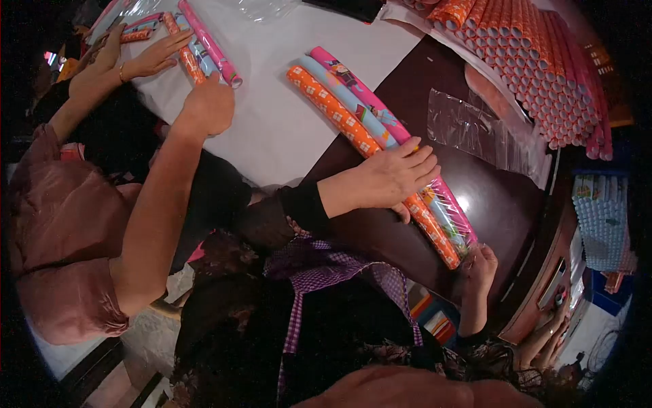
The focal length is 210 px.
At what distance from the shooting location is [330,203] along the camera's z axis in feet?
0.948

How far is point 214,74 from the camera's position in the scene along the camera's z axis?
269 mm

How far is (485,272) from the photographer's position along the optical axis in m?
0.285

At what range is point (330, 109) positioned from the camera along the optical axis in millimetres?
305

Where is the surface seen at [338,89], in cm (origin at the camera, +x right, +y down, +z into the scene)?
(2.1, -18.6, 30.1)

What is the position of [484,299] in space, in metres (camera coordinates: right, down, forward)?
(0.299, 0.177, 0.277)

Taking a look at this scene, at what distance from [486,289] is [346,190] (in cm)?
32.6

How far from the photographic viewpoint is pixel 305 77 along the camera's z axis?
29.5 centimetres

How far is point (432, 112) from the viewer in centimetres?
32.6

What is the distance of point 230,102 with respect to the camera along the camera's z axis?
0.287 m

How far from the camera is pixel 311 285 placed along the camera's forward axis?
0.896 feet

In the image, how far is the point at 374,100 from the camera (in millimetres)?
301

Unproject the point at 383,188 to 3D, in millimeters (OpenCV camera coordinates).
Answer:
(83, -23, 290)
